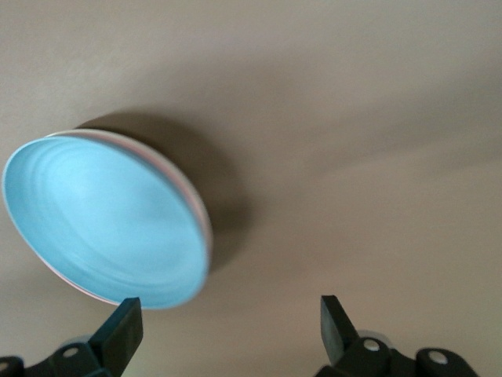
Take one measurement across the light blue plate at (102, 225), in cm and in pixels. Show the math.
Physical span ~ 19.8 cm
Edges: (10, 156), (207, 274)
Apparent span = sqrt((207 - 10)**2 + (274 - 156)**2) = 230 px
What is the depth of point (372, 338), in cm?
10.7
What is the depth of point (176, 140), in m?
0.27
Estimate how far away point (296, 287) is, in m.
0.33
